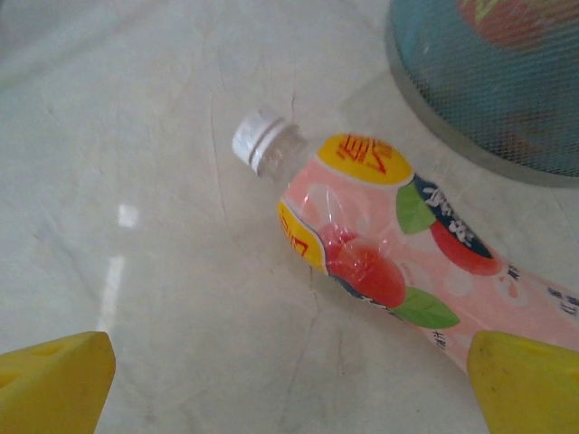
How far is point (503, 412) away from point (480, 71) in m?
0.155

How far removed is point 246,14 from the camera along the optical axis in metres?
0.252

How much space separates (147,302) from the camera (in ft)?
0.638

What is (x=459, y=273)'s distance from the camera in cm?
14.3

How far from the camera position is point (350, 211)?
5.77 inches

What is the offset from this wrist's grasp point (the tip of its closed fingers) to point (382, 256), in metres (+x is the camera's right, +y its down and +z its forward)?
(0.038, -0.020, 0.052)

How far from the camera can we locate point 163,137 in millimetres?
223

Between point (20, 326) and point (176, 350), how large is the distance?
0.086 metres

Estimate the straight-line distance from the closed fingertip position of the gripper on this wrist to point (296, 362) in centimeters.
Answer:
10.3

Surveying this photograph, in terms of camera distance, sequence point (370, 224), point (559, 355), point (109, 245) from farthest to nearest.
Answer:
point (109, 245) → point (370, 224) → point (559, 355)

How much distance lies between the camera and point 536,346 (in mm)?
80

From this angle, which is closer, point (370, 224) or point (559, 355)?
point (559, 355)

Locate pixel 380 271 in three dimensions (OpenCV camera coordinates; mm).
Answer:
(39, 22, 147)

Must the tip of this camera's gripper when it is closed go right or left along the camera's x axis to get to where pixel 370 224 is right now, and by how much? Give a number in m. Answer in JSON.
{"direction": "right", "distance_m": 0.033}

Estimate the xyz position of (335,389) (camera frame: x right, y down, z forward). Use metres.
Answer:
(0.026, 0.089, 0.184)

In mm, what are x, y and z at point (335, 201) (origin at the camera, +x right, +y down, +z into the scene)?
(21, -7, 148)

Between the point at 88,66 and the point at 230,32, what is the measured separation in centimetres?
9.9

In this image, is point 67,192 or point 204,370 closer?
point 204,370

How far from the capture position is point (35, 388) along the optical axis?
0.217 feet

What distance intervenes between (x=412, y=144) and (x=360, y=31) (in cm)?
9.3

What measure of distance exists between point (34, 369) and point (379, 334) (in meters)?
0.162

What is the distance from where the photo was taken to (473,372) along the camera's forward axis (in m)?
0.092

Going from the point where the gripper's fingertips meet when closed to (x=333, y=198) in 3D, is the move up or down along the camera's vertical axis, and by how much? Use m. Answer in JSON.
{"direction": "up", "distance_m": 0.043}

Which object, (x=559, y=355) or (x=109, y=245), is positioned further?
(x=109, y=245)

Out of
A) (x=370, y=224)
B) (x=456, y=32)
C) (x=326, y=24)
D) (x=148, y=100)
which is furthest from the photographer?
(x=326, y=24)

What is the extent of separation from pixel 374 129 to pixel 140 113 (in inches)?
5.92

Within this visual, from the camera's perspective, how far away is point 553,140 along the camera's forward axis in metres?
0.180
